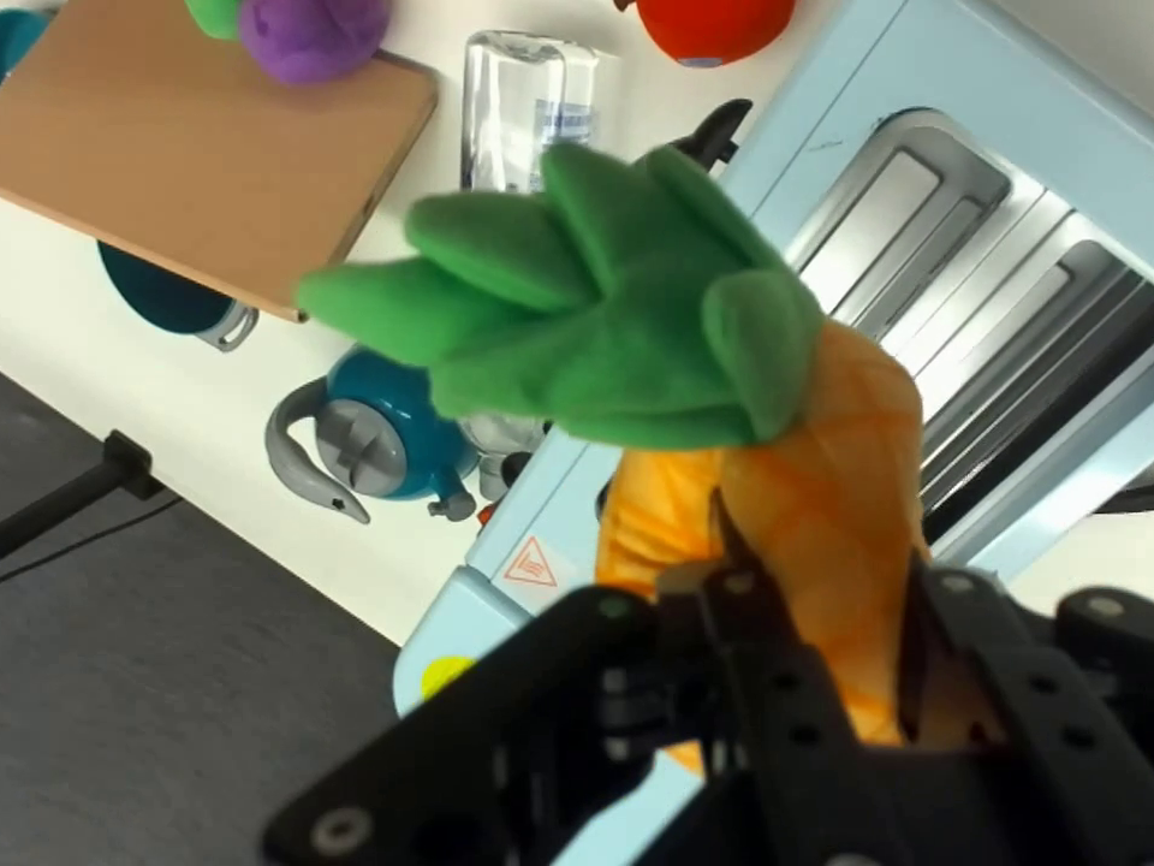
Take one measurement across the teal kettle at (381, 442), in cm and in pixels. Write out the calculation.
True size ≈ 13.0 cm
Edges: (280, 404), (465, 475)
Size in pixels = √((465 - 280)² + (475 - 404)²) = 198 px
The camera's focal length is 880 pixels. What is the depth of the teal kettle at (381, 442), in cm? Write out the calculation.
Depth = focal length × true size / size in pixels = 880 × 13.0 / 198 = 57.8 cm
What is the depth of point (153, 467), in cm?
78.6
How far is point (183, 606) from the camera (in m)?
1.216
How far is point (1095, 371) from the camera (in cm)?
32.3
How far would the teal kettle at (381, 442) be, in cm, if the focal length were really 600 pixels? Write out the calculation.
Depth = focal length × true size / size in pixels = 600 × 13.0 / 198 = 39.4 cm
